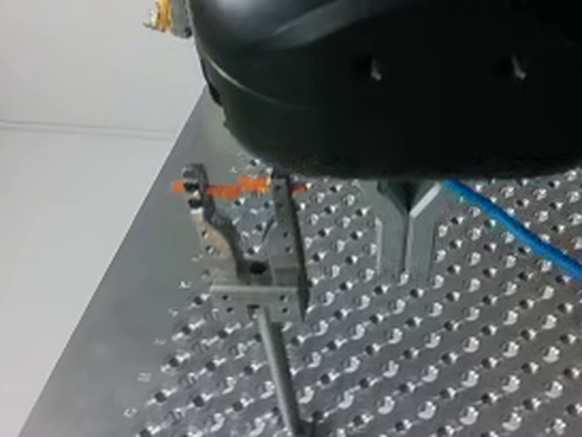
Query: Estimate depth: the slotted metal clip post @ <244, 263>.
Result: 219 mm
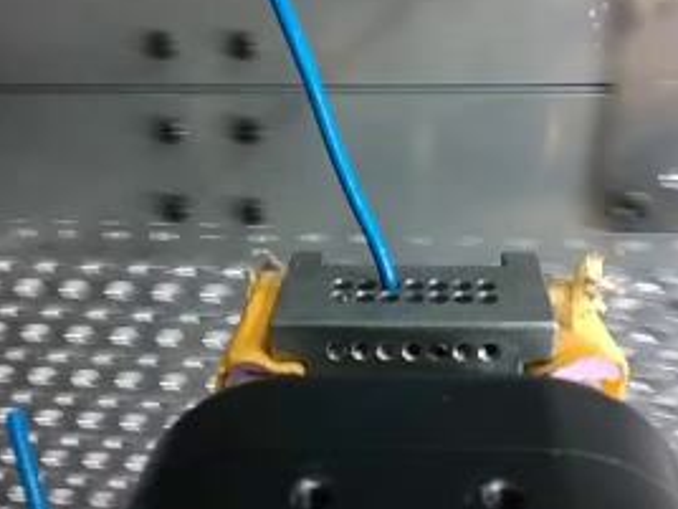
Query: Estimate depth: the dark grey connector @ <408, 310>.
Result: 117 mm
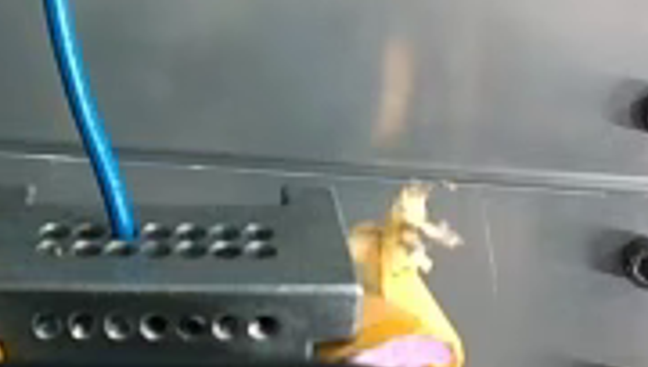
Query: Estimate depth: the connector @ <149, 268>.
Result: 115 mm
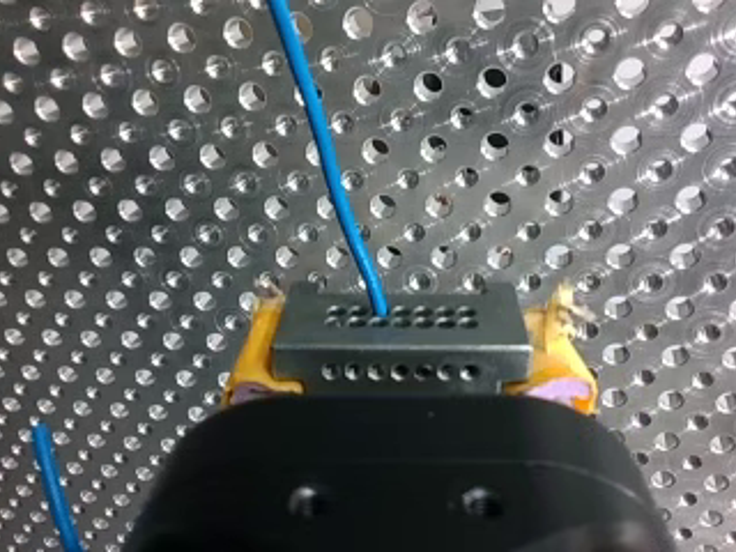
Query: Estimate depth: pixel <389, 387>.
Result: 119 mm
